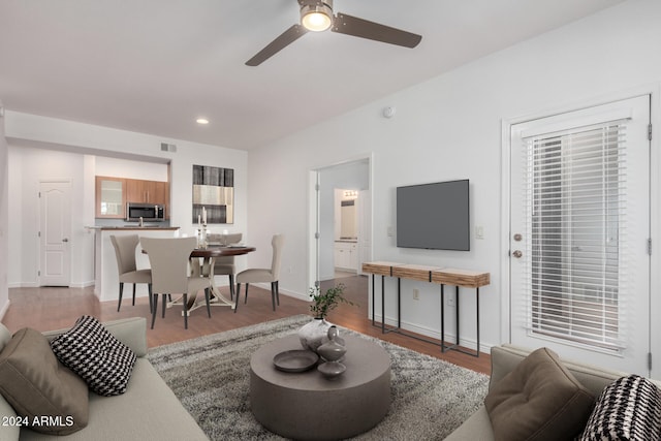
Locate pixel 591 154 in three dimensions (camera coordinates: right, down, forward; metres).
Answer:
(2.02, -0.51, 2.68)

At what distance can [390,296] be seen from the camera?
4172mm

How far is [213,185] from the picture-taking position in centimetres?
674

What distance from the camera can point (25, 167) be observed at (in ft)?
21.9

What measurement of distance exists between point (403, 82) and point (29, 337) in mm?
3745

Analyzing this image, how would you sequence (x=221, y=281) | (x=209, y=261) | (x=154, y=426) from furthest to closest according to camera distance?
(x=221, y=281) → (x=209, y=261) → (x=154, y=426)

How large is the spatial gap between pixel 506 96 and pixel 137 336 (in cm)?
346

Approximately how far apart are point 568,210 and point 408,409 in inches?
78.9

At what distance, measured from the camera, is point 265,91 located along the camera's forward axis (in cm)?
406

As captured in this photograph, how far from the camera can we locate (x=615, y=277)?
8.39 ft

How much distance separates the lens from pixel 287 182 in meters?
6.04

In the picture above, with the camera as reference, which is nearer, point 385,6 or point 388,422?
point 388,422

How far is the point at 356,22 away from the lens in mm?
2148

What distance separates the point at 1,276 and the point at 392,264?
5015 mm

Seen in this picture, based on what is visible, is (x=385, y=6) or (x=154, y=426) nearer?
(x=154, y=426)

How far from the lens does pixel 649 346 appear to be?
2.41 m

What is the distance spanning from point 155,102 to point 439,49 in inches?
136

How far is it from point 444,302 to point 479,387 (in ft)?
3.96

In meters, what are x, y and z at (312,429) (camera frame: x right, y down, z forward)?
(-0.09, 1.10, 1.82)

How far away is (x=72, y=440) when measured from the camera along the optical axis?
1.22m

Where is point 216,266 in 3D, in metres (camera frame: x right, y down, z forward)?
(-1.83, 0.74, 5.54)

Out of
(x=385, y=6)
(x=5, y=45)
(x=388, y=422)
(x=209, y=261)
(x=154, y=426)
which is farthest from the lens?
(x=209, y=261)

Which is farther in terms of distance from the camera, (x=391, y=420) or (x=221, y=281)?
(x=221, y=281)
